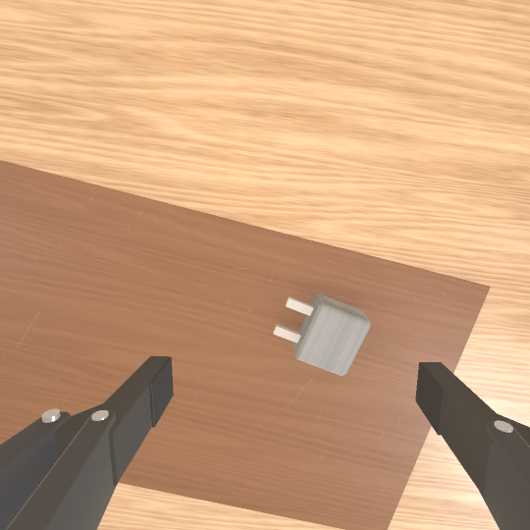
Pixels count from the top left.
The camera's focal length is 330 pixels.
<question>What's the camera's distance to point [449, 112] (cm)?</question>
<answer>About 21.4 cm.</answer>
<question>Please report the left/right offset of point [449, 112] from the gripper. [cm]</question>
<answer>10.1 cm right or so.</answer>
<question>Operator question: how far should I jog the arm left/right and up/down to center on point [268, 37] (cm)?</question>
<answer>Correction is 1.5 cm left and 17.4 cm up.</answer>
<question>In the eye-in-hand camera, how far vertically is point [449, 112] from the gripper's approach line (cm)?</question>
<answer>It's 13.1 cm up.</answer>
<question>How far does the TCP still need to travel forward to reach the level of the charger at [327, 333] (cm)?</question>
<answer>Approximately 7.7 cm.</answer>
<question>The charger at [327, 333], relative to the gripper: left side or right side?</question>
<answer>That's right.</answer>
